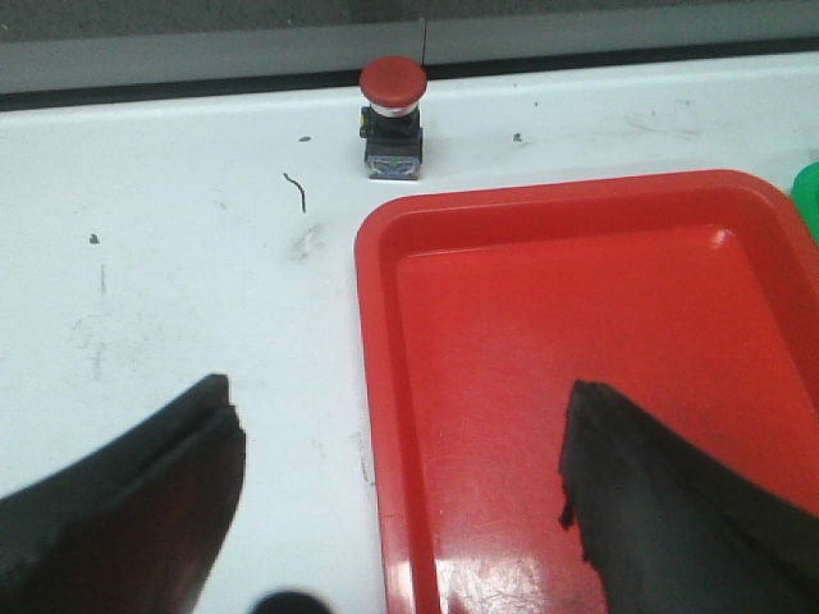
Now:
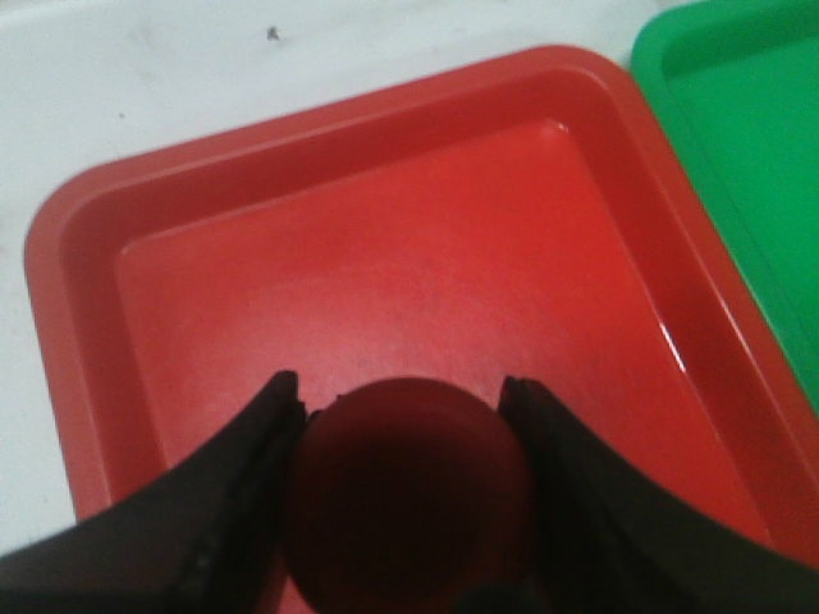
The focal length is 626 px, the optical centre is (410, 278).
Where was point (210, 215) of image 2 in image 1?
[464, 247]
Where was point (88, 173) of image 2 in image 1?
[402, 201]
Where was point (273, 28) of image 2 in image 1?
[518, 134]
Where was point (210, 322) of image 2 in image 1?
[455, 320]
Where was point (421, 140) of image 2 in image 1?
[624, 222]
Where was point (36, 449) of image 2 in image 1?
[328, 379]
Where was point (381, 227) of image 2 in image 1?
[585, 278]
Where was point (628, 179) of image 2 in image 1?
[785, 276]
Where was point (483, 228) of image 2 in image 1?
[663, 294]
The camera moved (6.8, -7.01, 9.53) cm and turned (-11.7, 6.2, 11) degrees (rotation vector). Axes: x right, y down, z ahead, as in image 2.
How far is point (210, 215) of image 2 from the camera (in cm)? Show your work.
In image 1: (464, 247)
Lens distortion: small
Corrected for the turn = (464, 247) rotated by (11.7, -6.2, -11) degrees = (377, 113)
Disparity in x = 377 - 210 = 167 px
Pixels from centre = 377 - 410 = -33 px
Depth = (focal length * move right - pixels from centre * move ahead) / disparity = (626 * 6.8 - (-33) * 9.53) / 167 = (4256.8 - (-314.49)) / 167 = 4571.29 / 167 = 27.4 cm
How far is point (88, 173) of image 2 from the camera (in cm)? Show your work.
In image 1: (402, 201)
Lens distortion: small
Corrected for the turn = (402, 201) rotated by (11.7, -6.2, -11) degrees = (304, 75)
Disparity in x = 304 - 88 = 216 px
Pixels from centre = 304 - 410 = -106 px
Depth = (focal length * move right - pixels from centre * move ahead) / disparity = (626 * 6.8 - (-106) * 9.53) / 216 = (4256.8 - (-1010.18)) / 216 = 5266.98 / 216 = 24.4 cm
